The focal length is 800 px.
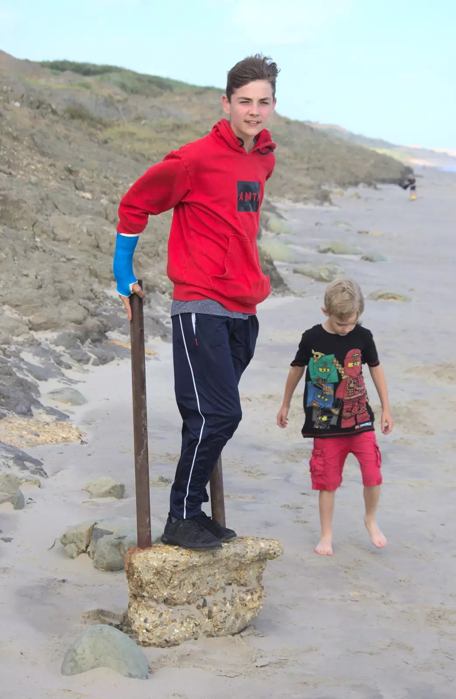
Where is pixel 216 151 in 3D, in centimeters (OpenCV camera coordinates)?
(-4, -71, 287)

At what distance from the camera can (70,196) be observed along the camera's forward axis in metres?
9.88

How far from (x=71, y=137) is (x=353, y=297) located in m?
10.9

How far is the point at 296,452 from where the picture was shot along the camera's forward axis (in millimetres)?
5227

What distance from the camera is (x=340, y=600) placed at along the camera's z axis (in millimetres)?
3309

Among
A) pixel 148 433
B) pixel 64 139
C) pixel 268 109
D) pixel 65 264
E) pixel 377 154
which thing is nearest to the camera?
pixel 268 109

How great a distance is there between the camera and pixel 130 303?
2.89 m

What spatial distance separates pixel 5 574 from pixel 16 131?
30.8 feet

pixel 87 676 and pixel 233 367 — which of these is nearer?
pixel 87 676

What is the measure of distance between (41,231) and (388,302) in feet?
14.4

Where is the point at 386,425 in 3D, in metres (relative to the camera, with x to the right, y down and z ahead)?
(0.76, 0.36, 3.84)

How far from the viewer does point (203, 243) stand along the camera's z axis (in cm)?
288

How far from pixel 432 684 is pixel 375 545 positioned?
1152mm

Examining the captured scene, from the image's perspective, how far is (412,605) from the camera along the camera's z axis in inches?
130

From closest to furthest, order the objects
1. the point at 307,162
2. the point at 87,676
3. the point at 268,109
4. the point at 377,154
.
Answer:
1. the point at 87,676
2. the point at 268,109
3. the point at 307,162
4. the point at 377,154

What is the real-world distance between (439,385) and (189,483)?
438 centimetres

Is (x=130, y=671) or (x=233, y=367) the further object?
(x=233, y=367)

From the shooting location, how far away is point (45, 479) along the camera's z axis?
4.20 m

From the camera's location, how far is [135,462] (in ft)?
9.48

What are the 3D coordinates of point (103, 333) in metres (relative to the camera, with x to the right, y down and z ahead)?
(-1.10, -0.14, 7.09)

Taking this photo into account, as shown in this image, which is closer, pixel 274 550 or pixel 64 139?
pixel 274 550

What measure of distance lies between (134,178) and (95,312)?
235 inches

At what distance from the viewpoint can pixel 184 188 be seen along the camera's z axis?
9.36 ft
